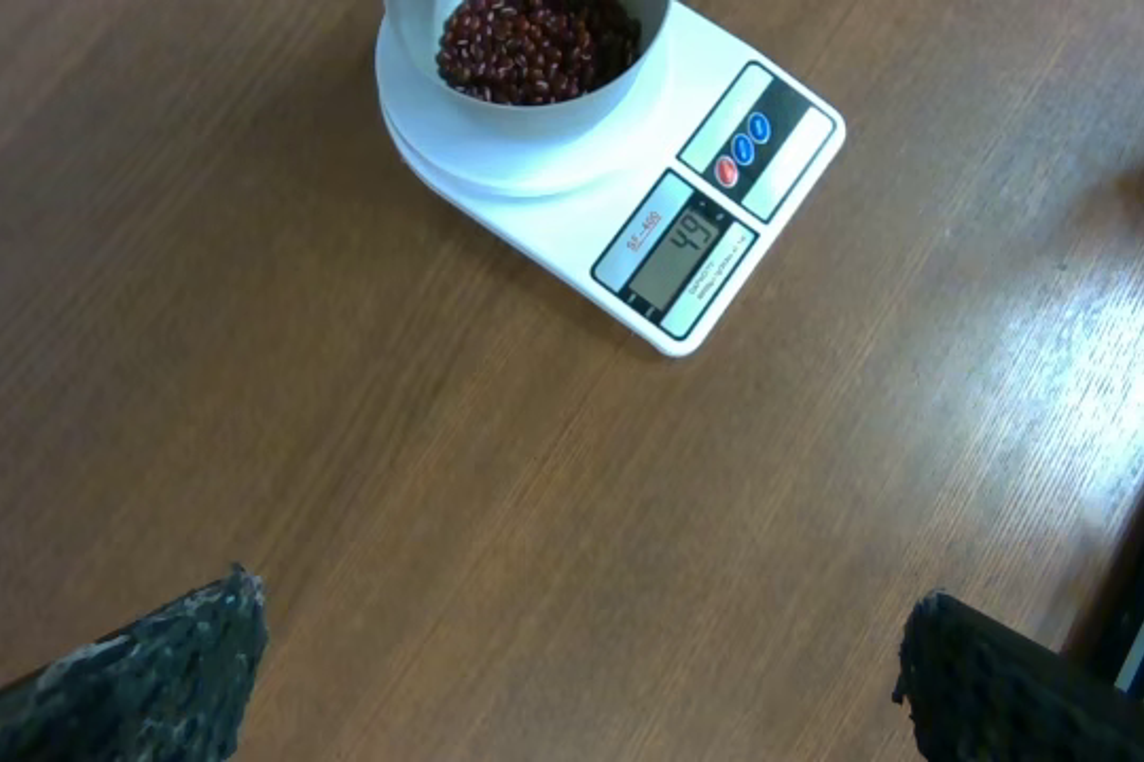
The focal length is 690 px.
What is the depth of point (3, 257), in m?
0.352
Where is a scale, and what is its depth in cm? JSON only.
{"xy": [647, 204], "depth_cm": 33.0}
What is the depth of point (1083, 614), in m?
0.315
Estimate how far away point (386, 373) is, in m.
0.338
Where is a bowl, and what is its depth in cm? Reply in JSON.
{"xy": [596, 106], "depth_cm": 28.4}
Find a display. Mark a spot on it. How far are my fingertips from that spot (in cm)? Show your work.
Where the fingertips would meet: at (587, 625), depth: about 9.5 cm
Display: at (674, 257), depth: about 32.9 cm
Ahead = object depth - fingertip depth = 32.9 - 9.5 = 23.4 cm
Right of the fingertips: about 3.9 cm
Down from the fingertips: about -9.3 cm
Straight-line distance = sqrt(ahead^2 + right^2 + down^2) = sqrt(23.4^2 + 3.9^2 + (-9.3)^2) = 25.5 cm
